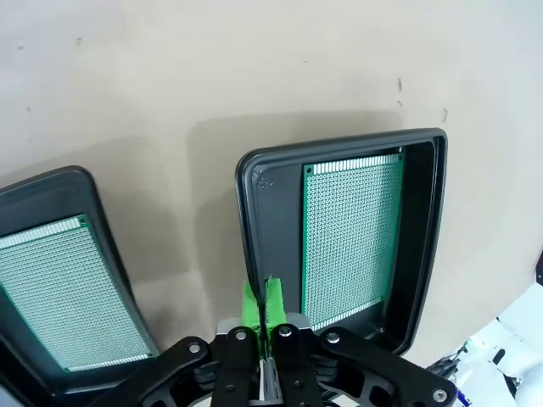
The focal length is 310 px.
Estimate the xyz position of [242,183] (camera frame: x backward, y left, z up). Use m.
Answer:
(-0.111, 0.010, 0.009)

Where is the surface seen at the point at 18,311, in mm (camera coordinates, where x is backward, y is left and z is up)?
(-141, 162, -67)

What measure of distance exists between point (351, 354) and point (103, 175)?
5.34 inches

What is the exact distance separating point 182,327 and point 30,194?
0.133 meters

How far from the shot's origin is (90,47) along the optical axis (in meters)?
0.111

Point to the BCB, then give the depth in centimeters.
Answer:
(352,242), 17.7 centimeters

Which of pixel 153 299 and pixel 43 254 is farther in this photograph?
pixel 153 299

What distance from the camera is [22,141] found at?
113 millimetres

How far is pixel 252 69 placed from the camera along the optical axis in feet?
0.474

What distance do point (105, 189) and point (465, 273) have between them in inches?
15.21

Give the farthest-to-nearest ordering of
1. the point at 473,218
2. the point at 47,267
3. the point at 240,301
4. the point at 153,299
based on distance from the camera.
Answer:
the point at 473,218
the point at 240,301
the point at 153,299
the point at 47,267

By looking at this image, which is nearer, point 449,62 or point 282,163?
point 282,163

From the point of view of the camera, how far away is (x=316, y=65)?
0.155 m

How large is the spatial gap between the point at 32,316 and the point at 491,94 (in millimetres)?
409

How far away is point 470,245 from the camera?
0.300m

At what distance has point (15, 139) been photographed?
0.366 feet

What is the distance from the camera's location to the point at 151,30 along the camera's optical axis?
0.390 feet

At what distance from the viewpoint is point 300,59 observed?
0.495ft
